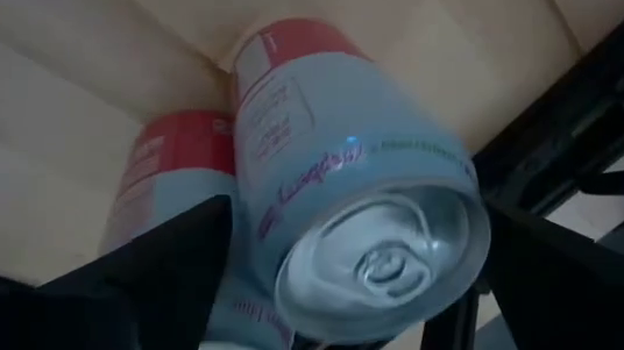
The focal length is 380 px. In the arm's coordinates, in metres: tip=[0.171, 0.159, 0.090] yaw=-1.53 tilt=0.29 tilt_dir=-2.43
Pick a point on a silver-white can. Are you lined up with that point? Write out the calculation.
Silver-white can: pixel (341, 211)
Going straight down, the gripper lands at: (348, 207)
Gap right in the image ≈ -0.008 m
Gap up in the image ≈ 0.020 m
Image right, in the arm's axes = (cos(yaw), sin(yaw)) = (cos(-1.53), sin(-1.53)) = (0.041, -0.999)
Image up, in the arm's axes = (-sin(yaw), cos(yaw)) = (0.999, 0.041)
Move = gap right × image right + gap up × image up = -0.008 × (0.041, -0.999) + 0.020 × (0.999, 0.041) = (0.020, 0.009) m
Goal = tip + move = (0.171, 0.159) + (0.020, 0.009) = (0.191, 0.168) m
Length of the move = √(0.020² + 0.009²) = 0.022 m
Lined up (within 0.02 m)? 0.022 ≥ 0.02, so no
